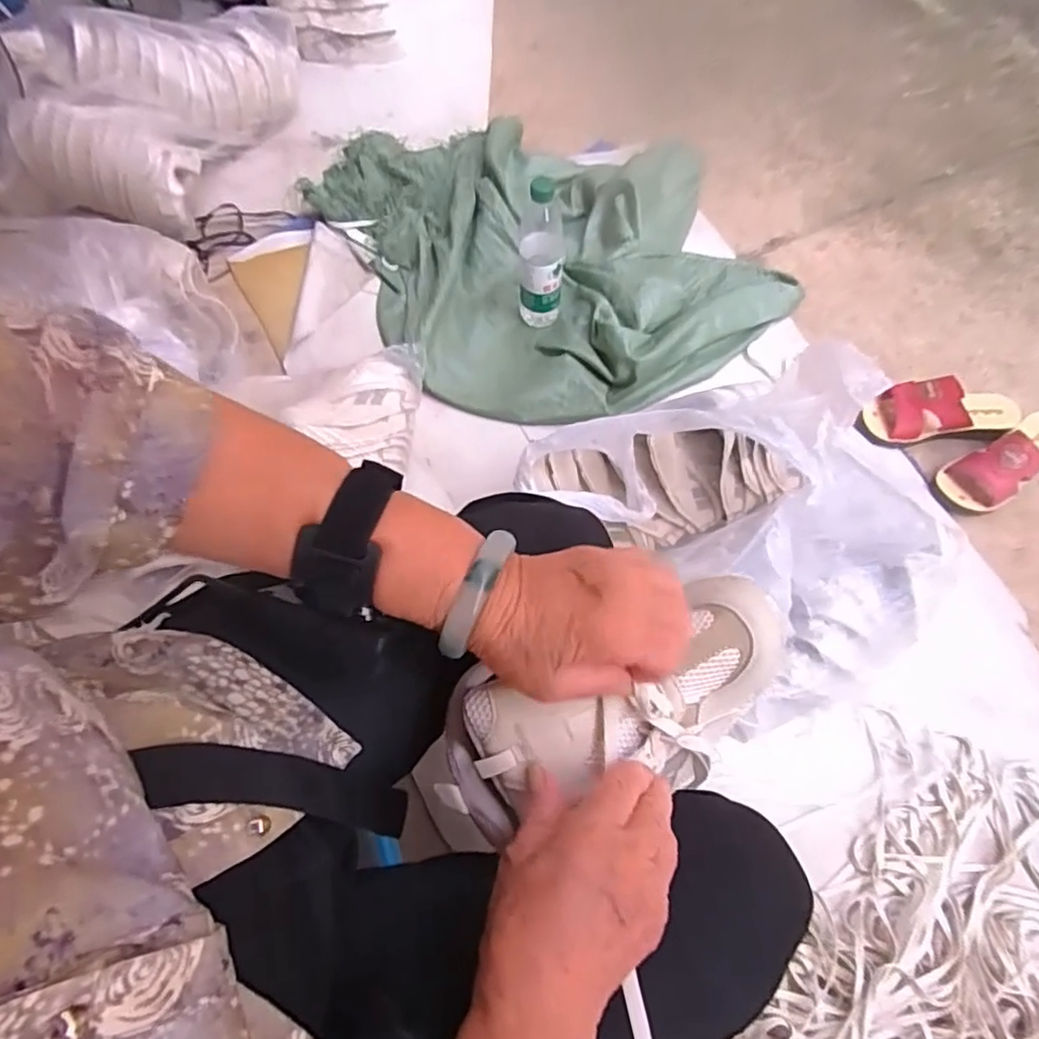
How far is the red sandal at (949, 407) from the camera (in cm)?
93.6
